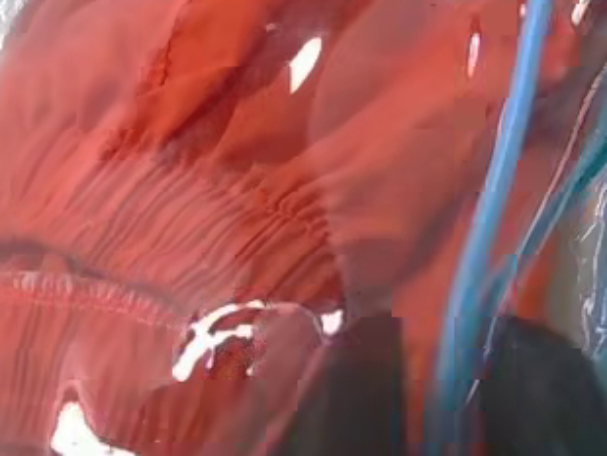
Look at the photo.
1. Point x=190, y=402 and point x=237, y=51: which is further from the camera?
Point x=237, y=51 is the farther one.
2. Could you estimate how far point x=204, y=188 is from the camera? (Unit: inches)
Roughly 5.3 inches from the viewpoint.
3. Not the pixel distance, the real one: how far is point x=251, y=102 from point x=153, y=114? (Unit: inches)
I'd say 0.7 inches.
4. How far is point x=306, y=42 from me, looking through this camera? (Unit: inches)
Point x=306, y=42 sits about 5.6 inches away.
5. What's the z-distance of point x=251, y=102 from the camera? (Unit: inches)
The depth is 5.5 inches.
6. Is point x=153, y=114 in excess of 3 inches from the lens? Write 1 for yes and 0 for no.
1
